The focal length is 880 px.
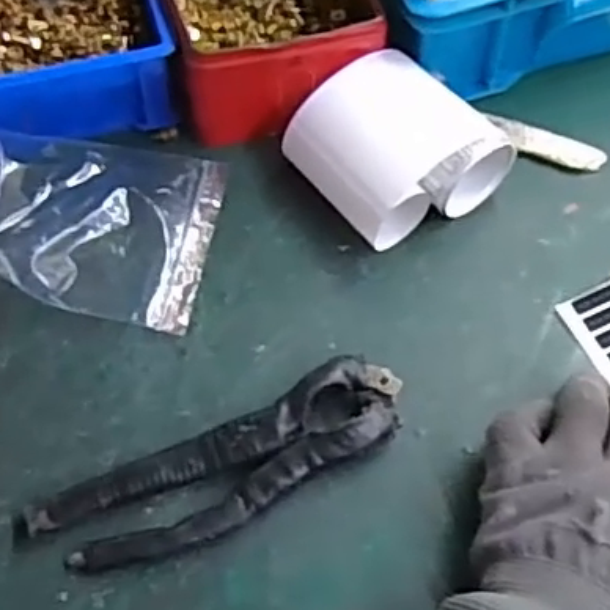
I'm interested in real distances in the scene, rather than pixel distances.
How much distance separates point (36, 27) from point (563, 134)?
1.007ft

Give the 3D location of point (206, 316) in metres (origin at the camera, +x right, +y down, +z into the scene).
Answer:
(-0.050, 0.006, 0.449)

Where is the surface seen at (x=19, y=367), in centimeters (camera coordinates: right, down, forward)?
(-14.0, 3.1, 42.8)

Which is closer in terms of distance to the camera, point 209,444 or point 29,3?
point 209,444

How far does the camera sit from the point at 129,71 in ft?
1.527

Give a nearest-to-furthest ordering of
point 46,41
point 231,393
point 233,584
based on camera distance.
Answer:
point 233,584
point 231,393
point 46,41

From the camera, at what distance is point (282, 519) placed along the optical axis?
396mm

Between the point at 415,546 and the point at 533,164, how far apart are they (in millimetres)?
222

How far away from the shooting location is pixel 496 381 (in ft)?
1.433

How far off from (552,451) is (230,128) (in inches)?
9.52

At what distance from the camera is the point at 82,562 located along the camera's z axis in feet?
1.259

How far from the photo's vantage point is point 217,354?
1.449 ft

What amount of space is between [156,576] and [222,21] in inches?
11.80

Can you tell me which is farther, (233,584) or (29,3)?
(29,3)

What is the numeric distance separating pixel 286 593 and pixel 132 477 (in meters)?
0.082

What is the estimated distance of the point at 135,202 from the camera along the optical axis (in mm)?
469

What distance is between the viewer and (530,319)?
17.85 inches

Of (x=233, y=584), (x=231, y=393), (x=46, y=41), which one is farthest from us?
(x=46, y=41)

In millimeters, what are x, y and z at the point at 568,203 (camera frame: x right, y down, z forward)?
(141, -55, 484)

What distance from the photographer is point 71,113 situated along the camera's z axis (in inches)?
18.96

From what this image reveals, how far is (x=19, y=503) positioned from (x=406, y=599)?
0.173 meters

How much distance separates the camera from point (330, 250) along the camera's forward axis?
0.469 metres
